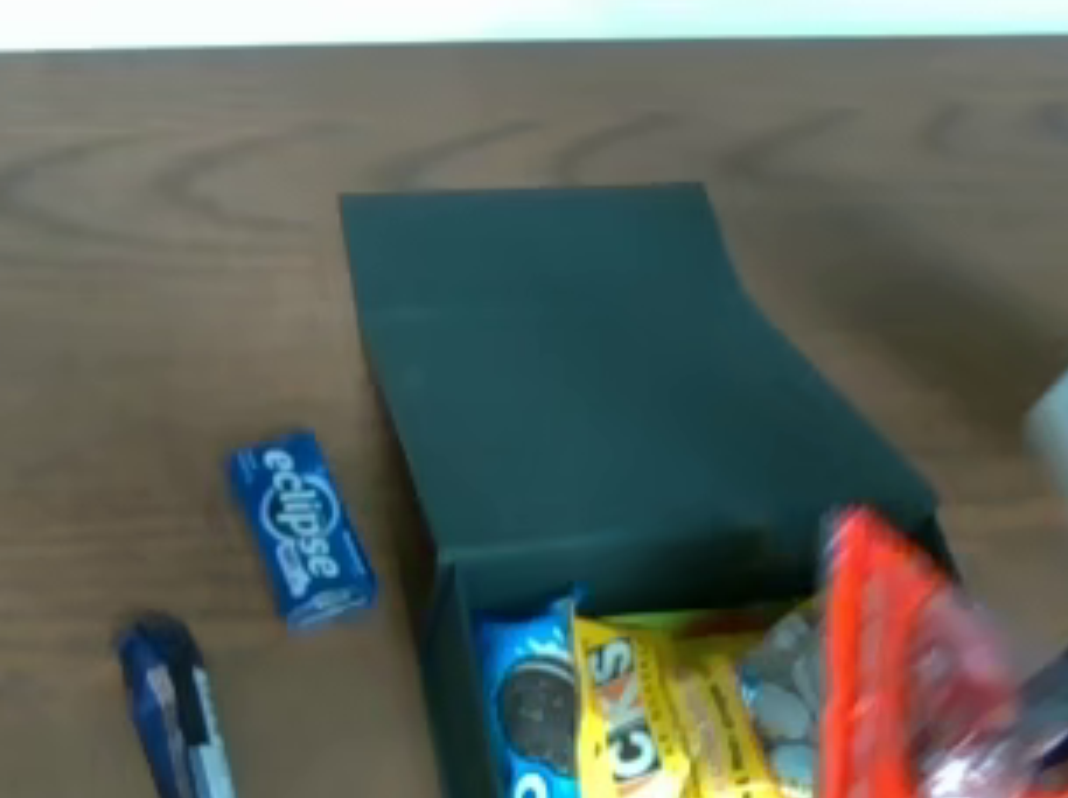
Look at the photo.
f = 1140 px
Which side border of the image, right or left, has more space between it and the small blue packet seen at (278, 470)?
right

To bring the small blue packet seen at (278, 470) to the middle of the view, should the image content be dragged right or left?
right

